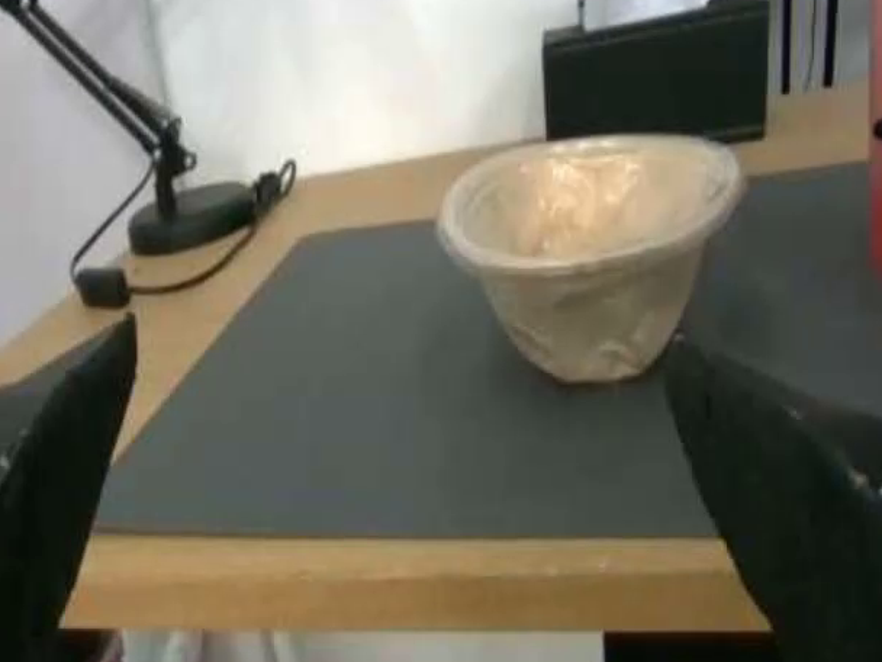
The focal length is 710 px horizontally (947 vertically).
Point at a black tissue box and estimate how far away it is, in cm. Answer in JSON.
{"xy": [685, 73], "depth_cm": 65.1}
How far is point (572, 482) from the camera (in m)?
0.311
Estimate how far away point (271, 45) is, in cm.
89.2
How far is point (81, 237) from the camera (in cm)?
101.2
